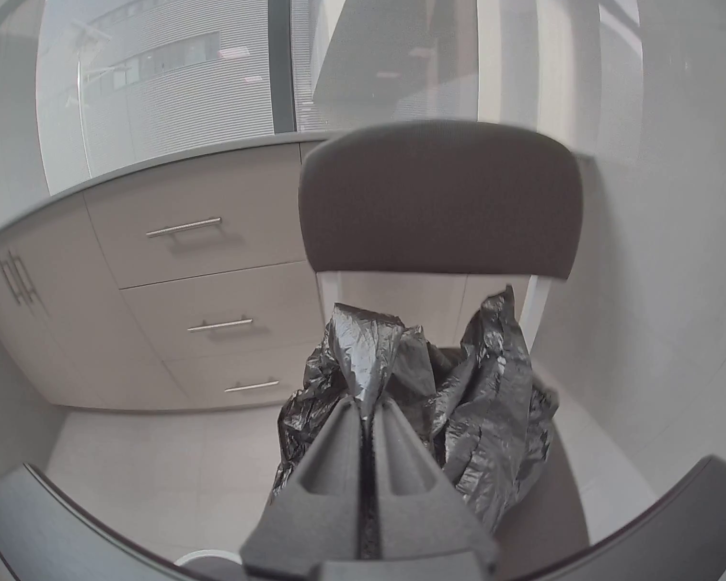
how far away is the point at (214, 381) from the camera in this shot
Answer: ~23.8 inches.
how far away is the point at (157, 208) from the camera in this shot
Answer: ~13.8 inches.
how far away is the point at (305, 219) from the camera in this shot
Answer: ~12.5 inches.
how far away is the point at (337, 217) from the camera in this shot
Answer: ~12.1 inches.
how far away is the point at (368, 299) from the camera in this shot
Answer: ~22.5 inches.
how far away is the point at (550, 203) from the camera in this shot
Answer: ~9.9 inches.
